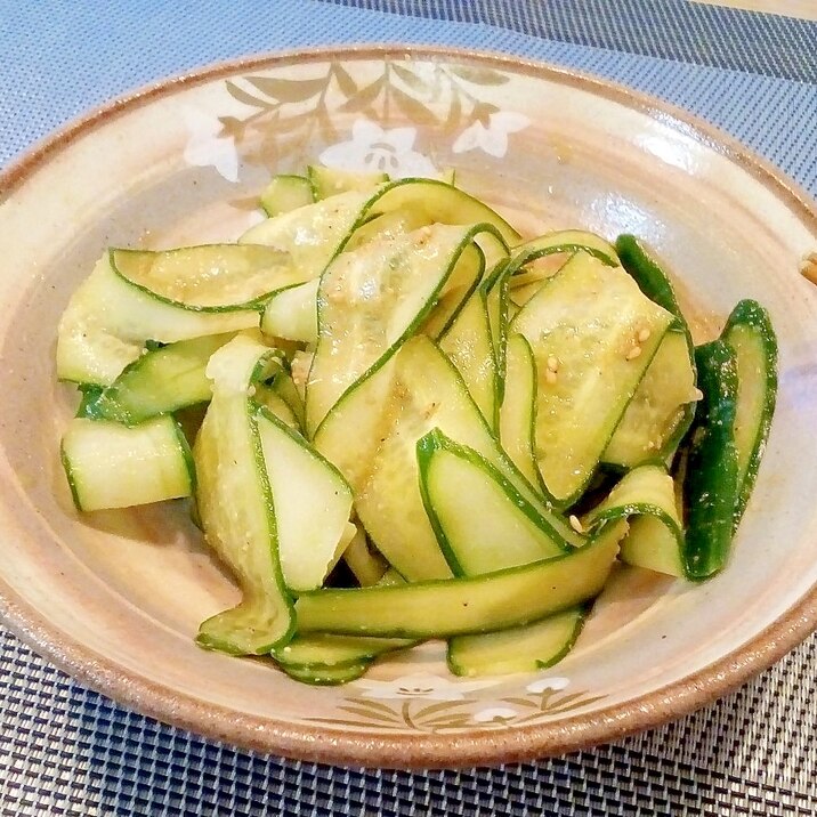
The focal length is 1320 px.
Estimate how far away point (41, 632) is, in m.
0.262
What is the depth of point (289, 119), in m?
0.391
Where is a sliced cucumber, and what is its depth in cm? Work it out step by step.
Location: (467, 597)
Edge pixels: (300, 627), (608, 572)
Size in pixels = sqrt((608 - 300)^2 + (627 - 572)^2) = 313 px
True size: about 6.9 cm
Distance = focal length * true size / size in pixels = 1320 * 6.9 / 313 = 29.1 cm
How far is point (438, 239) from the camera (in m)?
0.330
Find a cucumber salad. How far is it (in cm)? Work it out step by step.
Location: (411, 423)
Edge pixels: (57, 372), (759, 458)
Size in pixels = sqrt((759 - 57)^2 + (458 - 372)^2) = 707 px
True size: about 17.0 cm
Distance = focal length * true size / size in pixels = 1320 * 17.0 / 707 = 31.7 cm
